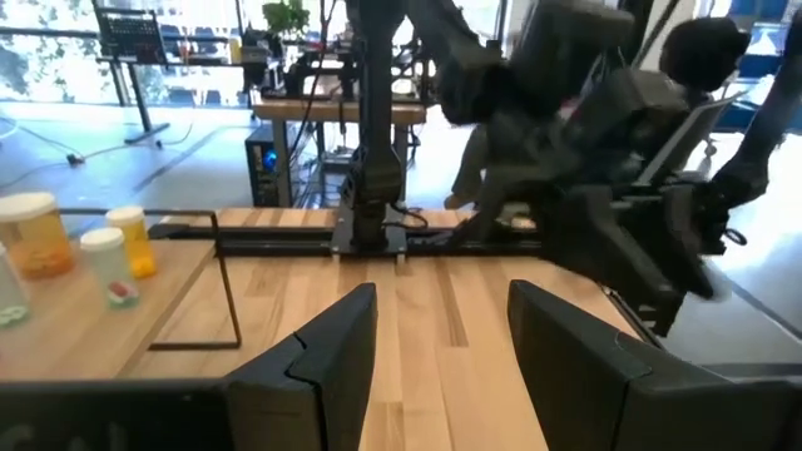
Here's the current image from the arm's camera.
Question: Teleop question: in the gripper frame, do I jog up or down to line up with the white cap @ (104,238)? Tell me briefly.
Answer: Move the gripper down.

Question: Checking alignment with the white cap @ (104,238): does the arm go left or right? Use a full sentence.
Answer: With respect to the fingers, the white cap @ (104,238) is located on the left.

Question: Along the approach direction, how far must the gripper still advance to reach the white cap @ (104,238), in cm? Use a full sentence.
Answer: In the gripper's forward direction, the gap from the tips to the white cap @ (104,238) measures 18.6 centimeters.

